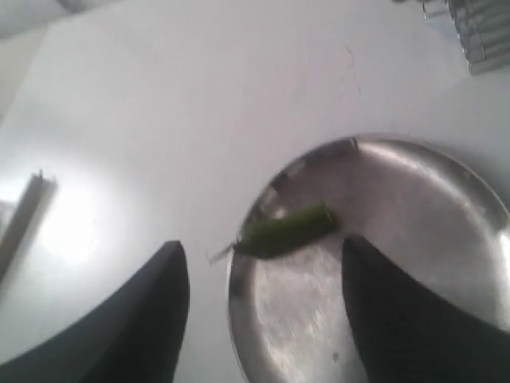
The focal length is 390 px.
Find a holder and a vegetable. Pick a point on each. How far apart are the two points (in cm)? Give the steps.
Holder: pixel (478, 32), depth ≈ 38.1 cm
Vegetable: pixel (287, 230), depth ≈ 38.2 cm
Difference across the image ≈ 26.4 cm
Depth difference = 38.2 − 38.1 = 0.1 cm
Straight-line distance = √(difference across the image² + depth difference²) = √(26.4² + 0.1²) = 26.4 cm
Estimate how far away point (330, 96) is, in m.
0.451
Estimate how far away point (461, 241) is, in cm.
31.0
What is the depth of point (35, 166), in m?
0.784
